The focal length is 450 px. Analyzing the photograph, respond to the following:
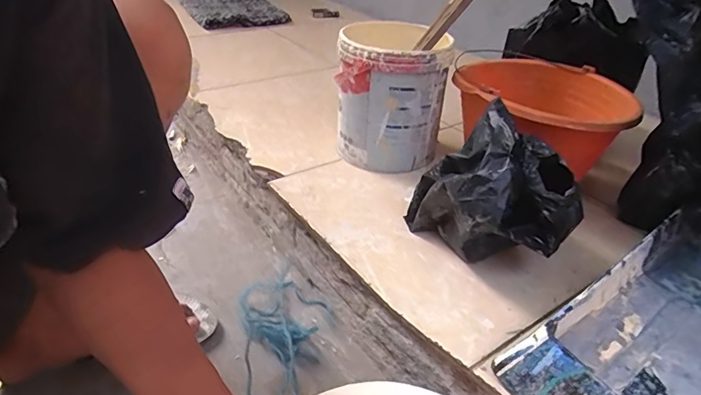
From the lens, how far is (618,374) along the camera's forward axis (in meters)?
0.393

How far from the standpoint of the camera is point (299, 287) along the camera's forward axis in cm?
68.8

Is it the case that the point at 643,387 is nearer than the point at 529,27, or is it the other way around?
the point at 643,387

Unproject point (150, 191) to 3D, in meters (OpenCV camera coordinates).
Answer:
(-0.150, -0.005, 0.339)

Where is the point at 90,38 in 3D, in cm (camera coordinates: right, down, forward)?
(-15.1, -9.3, 26.4)

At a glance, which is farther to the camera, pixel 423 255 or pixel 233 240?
pixel 233 240

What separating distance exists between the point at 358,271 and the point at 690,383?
329mm

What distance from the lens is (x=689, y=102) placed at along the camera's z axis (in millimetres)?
498

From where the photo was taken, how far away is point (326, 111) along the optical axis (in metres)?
0.936

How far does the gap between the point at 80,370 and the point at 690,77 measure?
780 mm

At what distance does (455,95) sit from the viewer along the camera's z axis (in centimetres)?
83.3

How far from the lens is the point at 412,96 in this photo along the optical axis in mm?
662

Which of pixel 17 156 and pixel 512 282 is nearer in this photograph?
pixel 17 156

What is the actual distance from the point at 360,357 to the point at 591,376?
0.303 m

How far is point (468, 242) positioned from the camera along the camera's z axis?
496mm

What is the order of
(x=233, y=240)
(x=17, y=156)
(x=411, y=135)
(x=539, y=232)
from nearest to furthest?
(x=17, y=156), (x=539, y=232), (x=411, y=135), (x=233, y=240)

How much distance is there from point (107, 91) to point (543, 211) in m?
0.415

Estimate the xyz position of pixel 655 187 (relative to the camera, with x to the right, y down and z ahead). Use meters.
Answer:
(0.378, -0.013, 0.561)

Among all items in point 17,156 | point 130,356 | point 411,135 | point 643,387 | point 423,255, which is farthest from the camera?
point 411,135

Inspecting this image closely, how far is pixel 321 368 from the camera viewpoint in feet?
1.880

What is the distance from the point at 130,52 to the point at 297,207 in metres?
0.351

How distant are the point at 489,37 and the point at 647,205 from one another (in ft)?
2.857

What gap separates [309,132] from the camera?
0.853 metres
